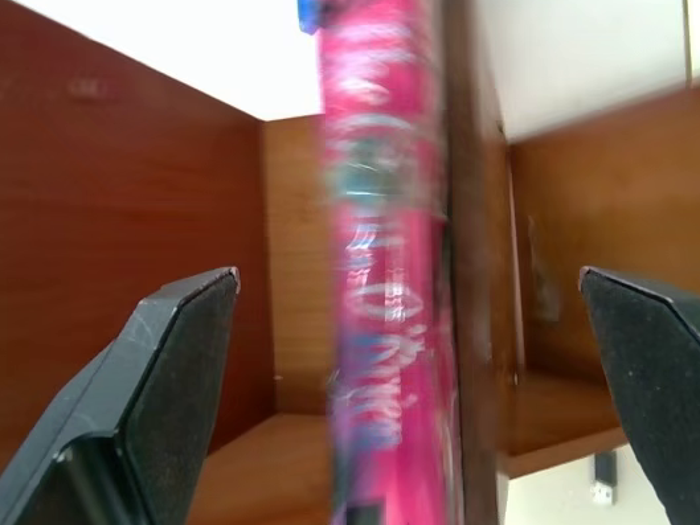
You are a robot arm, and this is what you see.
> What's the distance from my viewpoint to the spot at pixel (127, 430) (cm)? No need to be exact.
6 centimeters.
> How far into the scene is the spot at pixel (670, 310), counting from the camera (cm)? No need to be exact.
8 centimeters.
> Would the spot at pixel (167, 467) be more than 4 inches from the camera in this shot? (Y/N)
N.
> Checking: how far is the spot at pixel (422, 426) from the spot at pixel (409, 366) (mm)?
15 millimeters.
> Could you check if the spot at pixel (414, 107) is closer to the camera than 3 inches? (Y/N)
N.
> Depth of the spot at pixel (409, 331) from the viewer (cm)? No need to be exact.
11 centimeters.
